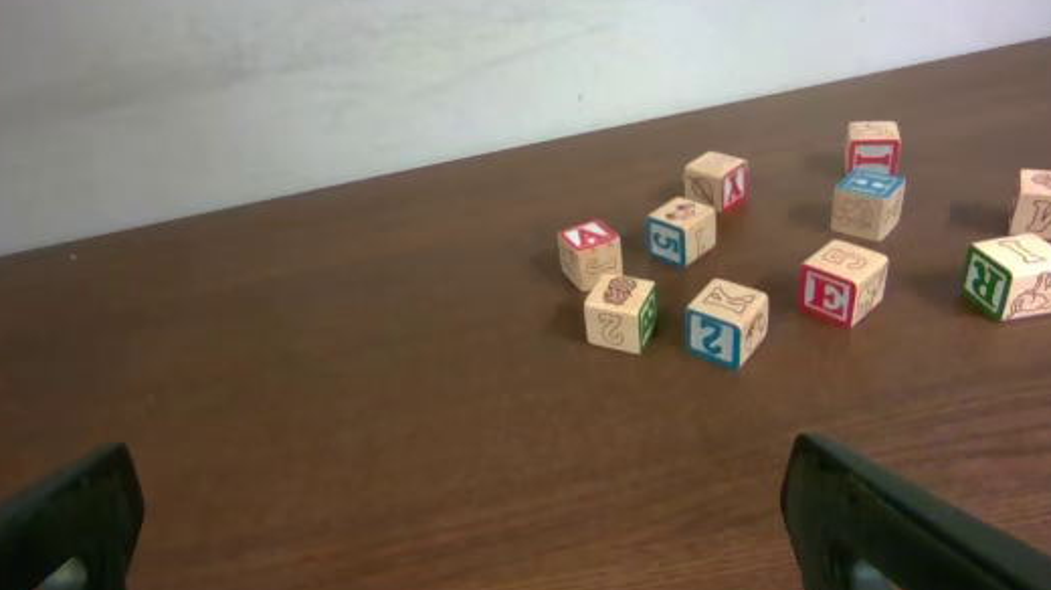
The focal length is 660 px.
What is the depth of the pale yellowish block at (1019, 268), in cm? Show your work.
Real size ≈ 4.1 cm
Edges: (1014, 234), (1028, 316)
Size in pixels = √((1028 − 1014)² + (316 − 234)²) = 83 px
Depth = focal length × real size ÷ size in pixels = 660 × 4.1 ÷ 83 = 32.6 cm
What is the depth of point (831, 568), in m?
0.084
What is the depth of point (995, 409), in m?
0.286
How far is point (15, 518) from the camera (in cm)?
7.1
